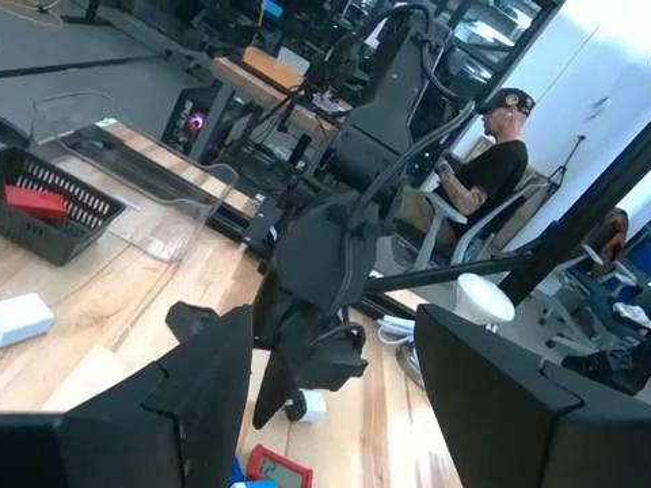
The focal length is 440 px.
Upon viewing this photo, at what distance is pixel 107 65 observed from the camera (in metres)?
3.682

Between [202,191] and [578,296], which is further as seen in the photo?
[578,296]

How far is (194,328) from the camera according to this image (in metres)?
0.312

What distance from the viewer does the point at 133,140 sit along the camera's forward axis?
79.8 cm

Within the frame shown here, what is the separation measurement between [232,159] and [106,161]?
2.322 metres

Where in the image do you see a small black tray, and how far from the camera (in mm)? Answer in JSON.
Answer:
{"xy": [33, 204], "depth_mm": 486}

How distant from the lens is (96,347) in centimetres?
42.0

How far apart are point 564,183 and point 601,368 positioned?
408.1 centimetres

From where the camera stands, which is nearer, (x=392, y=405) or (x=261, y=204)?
(x=392, y=405)

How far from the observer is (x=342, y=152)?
1.140ft

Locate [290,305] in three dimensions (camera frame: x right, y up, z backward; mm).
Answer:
(-27, -47, -336)

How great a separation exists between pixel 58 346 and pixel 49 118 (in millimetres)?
338

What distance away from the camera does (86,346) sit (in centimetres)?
41.5

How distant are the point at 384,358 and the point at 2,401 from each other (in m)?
0.504

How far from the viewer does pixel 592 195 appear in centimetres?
66.1

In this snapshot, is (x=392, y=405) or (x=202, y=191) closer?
(x=392, y=405)

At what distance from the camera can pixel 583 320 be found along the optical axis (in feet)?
13.333

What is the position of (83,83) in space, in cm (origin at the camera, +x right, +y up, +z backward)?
(-178.6, 118.6, -312.8)

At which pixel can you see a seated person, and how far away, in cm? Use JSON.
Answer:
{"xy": [487, 163], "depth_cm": 229.8}

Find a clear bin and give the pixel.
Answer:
(136,178)
